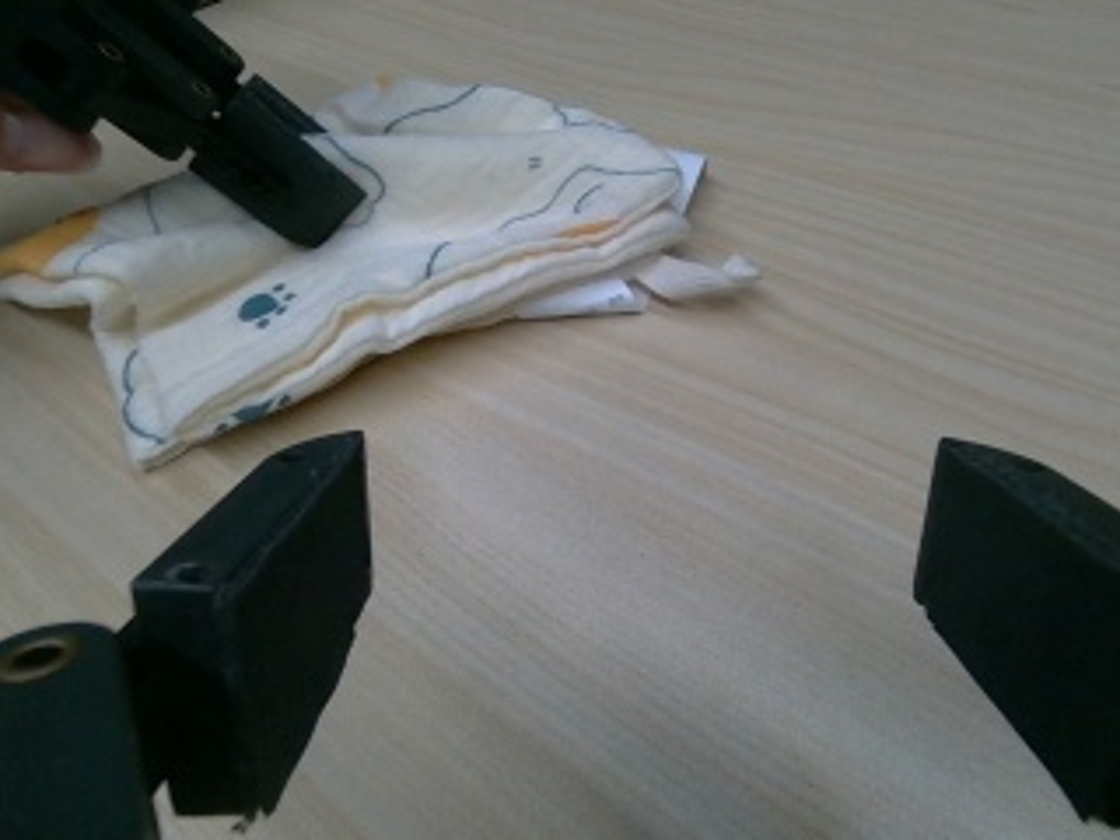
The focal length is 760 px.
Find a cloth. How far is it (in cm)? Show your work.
Location: (523, 190)
Edge pixels: (97, 336), (635, 137)
Size in the image = √((635 - 97)² + (336 - 137)²) = 574 px
True size ≈ 15.5 cm
Distance = focal length × true size / size in the image = 760 × 15.5 / 574 = 20.5 cm
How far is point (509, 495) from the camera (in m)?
0.165
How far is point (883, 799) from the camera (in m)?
0.122
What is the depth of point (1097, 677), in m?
0.070
